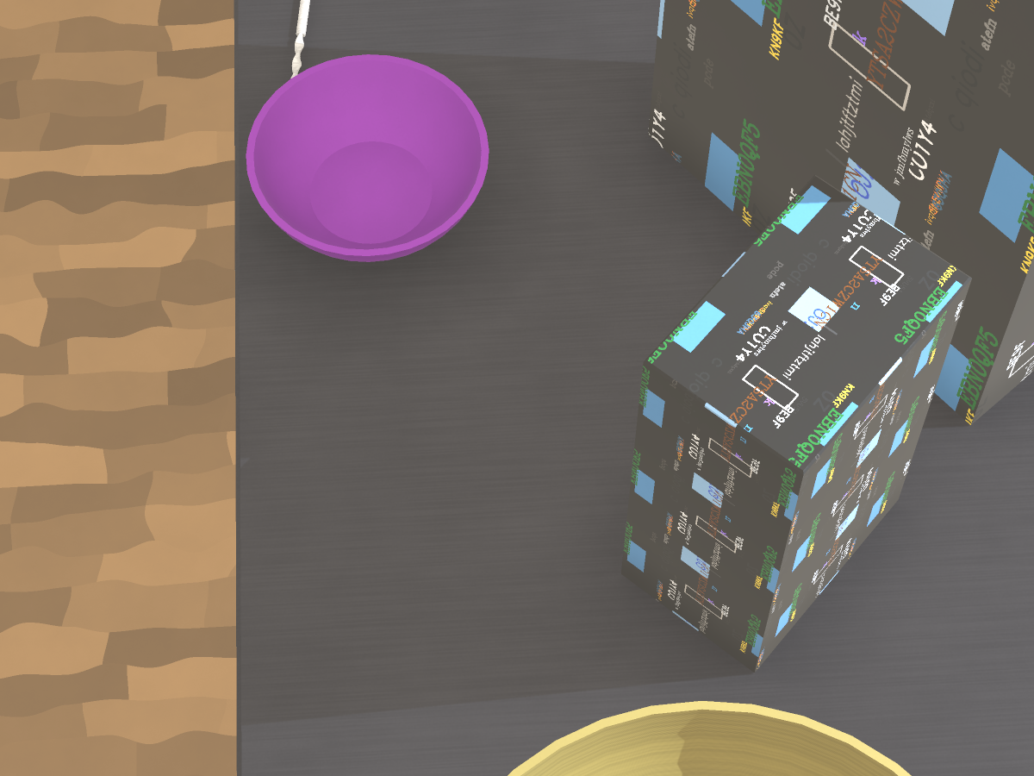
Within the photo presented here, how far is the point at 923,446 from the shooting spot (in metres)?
0.91

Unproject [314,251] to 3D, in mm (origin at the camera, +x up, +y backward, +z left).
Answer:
(55, -955, 82)

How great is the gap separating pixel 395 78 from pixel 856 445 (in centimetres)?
29.3

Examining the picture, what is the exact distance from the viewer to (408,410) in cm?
92.0

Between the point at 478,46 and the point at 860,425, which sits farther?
the point at 478,46

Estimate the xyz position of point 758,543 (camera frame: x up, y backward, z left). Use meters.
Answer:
(-0.052, -0.784, -0.080)

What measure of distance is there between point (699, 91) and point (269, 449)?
21.8cm

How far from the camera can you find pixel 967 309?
0.86 metres

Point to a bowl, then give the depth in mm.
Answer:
(367, 157), 972 mm

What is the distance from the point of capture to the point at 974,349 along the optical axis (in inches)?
34.61

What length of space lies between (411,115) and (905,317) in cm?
29.1

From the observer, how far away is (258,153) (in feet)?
3.10

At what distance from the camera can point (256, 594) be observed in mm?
883

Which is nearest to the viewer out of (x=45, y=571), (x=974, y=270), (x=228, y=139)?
(x=974, y=270)

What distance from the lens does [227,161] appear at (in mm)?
1873

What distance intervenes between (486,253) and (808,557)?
21.1cm

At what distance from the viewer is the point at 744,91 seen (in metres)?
0.90

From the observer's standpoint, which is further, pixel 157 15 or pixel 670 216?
pixel 157 15
